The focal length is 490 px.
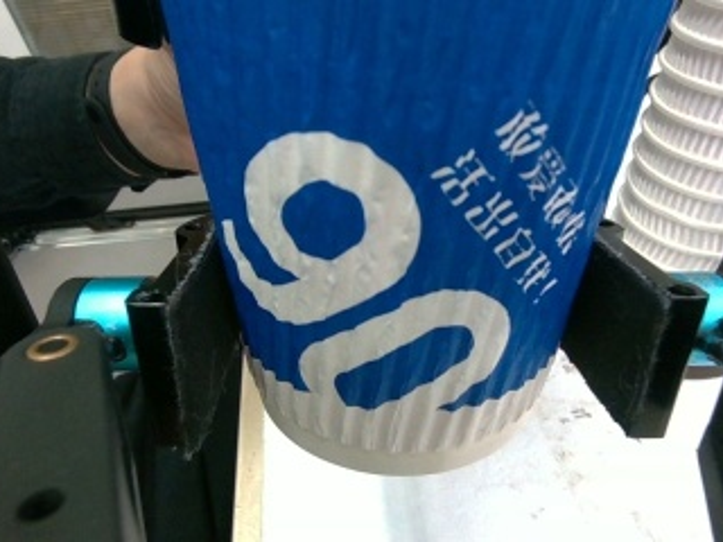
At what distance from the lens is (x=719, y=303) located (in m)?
0.082

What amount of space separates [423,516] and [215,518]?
113 mm

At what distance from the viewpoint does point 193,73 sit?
0.063 metres

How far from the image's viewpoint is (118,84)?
0.214m

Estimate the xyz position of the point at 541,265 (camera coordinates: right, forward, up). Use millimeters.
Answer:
(26, 71, 1)

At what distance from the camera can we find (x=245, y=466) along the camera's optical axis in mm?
242

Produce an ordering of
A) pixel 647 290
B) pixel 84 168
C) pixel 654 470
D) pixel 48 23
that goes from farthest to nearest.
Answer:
1. pixel 48 23
2. pixel 84 168
3. pixel 654 470
4. pixel 647 290

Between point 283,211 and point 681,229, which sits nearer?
point 283,211

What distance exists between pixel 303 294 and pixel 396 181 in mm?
23

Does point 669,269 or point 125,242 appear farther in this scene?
point 125,242

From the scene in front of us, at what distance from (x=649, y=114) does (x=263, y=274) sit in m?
0.226

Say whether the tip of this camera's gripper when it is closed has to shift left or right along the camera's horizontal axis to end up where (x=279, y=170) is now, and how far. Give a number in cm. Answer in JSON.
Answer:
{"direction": "left", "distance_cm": 1.8}

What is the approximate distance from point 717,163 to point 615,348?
0.539 ft

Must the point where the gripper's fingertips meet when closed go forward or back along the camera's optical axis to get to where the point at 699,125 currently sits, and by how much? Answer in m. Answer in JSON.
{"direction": "forward", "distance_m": 0.088}

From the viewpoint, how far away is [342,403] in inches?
3.28

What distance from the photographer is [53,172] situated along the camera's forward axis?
0.257 m

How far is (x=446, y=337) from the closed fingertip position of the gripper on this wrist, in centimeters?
3.9

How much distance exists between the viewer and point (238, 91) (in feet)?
0.194

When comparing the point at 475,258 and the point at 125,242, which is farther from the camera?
the point at 125,242

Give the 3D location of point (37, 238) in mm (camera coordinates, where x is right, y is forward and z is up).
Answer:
(-1018, 1517, 103)

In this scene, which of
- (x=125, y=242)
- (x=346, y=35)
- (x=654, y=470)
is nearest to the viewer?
(x=346, y=35)

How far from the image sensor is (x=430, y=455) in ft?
0.293

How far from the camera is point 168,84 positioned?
19.6 centimetres

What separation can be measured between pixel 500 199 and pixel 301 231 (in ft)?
0.087

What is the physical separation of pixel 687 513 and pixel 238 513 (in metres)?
0.197

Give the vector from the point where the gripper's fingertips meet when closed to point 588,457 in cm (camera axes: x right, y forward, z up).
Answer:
(10.0, 12.0, -8.2)

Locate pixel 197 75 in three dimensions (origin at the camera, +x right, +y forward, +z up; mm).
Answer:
(-21, 62, 25)
